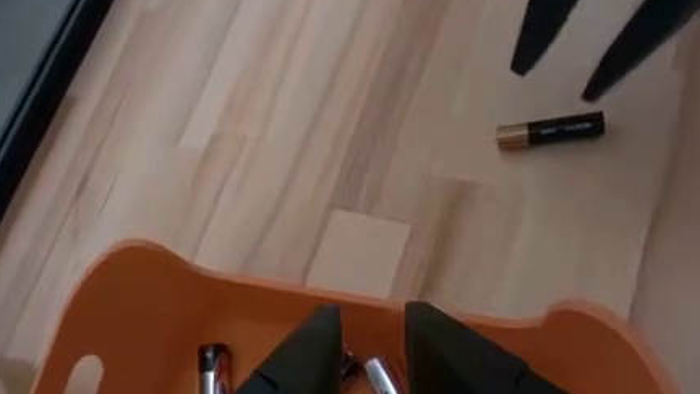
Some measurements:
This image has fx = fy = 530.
Comparing the surface at (x=378, y=250) with the surface at (x=285, y=172), the nearer to the camera is the surface at (x=378, y=250).
The image puts the black-and-gold battery seen at (x=550, y=132) at a depth of 9.2 inches.
Along the camera's viewing axis, the orange tray seen at (x=135, y=291) is 8.1 inches out.
Seen from the camera, the surface at (x=576, y=216) lies at a depth of 8.7 inches.
For the surface at (x=653, y=148) versus the surface at (x=183, y=130), the deeper object is the surface at (x=183, y=130).
For the surface at (x=164, y=375) versus the surface at (x=264, y=211), closer to the camera is the surface at (x=164, y=375).
